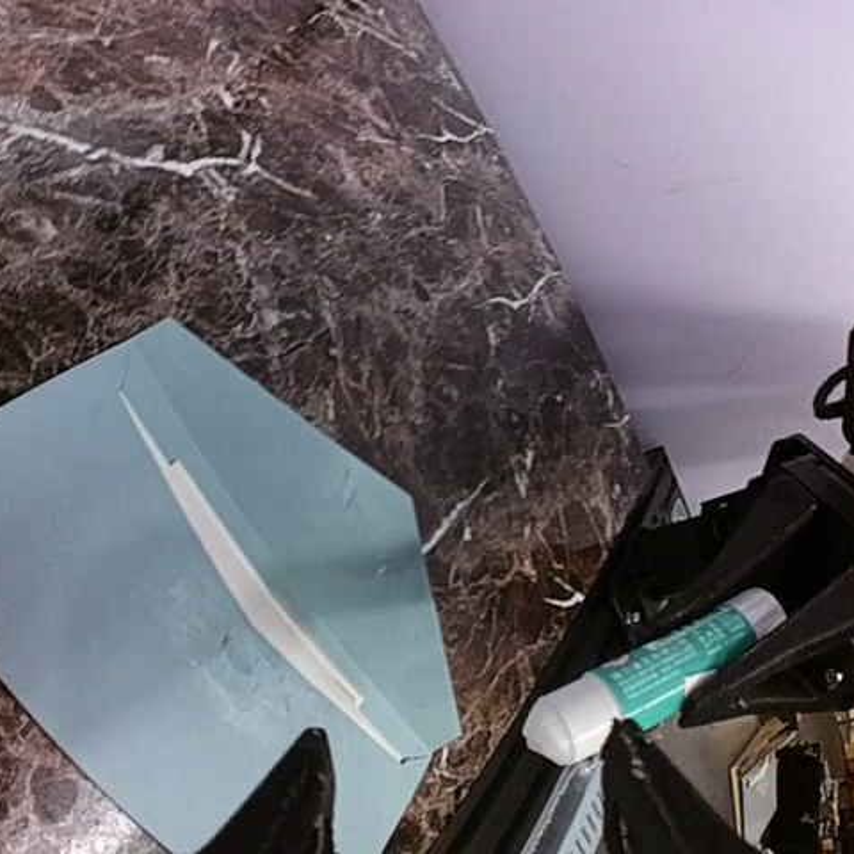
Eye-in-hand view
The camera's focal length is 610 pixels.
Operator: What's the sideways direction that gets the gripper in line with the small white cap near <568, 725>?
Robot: Right.
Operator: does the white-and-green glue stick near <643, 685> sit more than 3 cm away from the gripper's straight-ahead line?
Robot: Yep.
